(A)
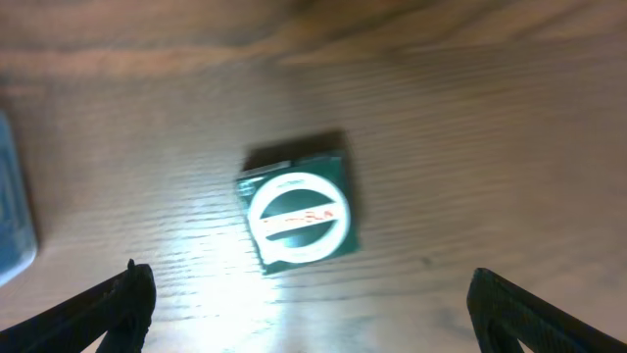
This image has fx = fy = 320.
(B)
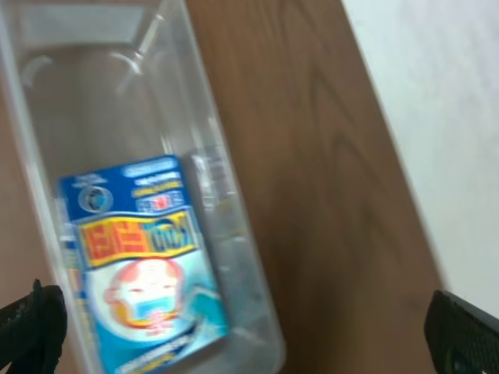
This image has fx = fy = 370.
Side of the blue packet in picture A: left.
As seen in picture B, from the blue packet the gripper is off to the right.
